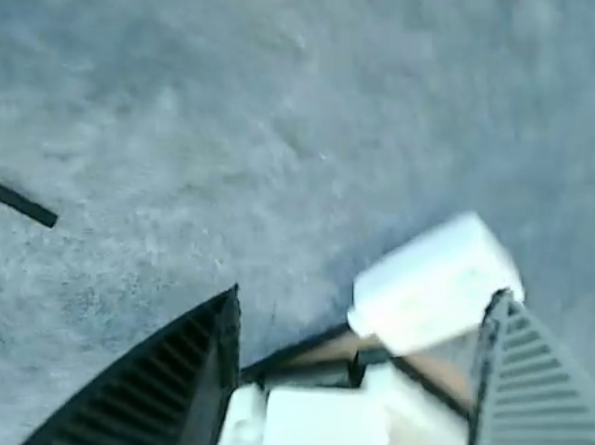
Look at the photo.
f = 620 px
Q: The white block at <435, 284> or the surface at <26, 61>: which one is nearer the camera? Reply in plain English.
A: In this photo, of the white block at <435, 284> and the surface at <26, 61>, the one closer to the camera is the surface at <26, 61>.
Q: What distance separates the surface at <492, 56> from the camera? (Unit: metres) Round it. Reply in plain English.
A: The camera is separated from the surface at <492, 56> by 0.19 m.
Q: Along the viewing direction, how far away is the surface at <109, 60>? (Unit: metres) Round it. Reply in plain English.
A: The camera sees the surface at <109, 60> at a depth of 0.18 m.
